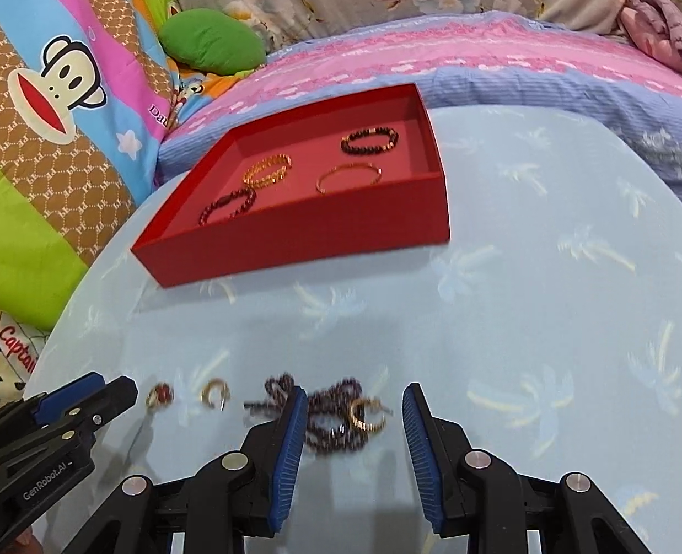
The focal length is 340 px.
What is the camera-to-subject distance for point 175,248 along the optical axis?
0.233 m

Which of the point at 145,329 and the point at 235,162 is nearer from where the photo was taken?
the point at 145,329

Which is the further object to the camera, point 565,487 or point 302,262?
point 302,262

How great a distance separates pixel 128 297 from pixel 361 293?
23.5cm

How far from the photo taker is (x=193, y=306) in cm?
24.2

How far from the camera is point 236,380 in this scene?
0.602ft

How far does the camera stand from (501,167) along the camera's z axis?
25.5 centimetres

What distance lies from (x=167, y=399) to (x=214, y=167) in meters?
0.271

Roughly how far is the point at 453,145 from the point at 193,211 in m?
0.263

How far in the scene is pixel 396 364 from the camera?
0.162 meters

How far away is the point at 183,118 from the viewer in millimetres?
631

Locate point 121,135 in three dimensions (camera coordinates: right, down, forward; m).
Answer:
(-0.369, -0.247, 0.454)

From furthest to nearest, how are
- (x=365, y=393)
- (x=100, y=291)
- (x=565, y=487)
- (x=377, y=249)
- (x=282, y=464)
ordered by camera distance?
1. (x=100, y=291)
2. (x=377, y=249)
3. (x=365, y=393)
4. (x=282, y=464)
5. (x=565, y=487)

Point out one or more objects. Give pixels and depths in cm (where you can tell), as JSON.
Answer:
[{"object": "red tray", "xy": [296, 239], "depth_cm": 21.9}, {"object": "gold ring", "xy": [368, 415]}]

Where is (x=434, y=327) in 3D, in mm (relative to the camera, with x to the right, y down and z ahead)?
(48, 25, 170)

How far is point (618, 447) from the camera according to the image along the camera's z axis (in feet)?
0.316

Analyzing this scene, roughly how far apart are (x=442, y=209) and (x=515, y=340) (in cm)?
8.5

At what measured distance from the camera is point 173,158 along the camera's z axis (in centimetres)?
53.6
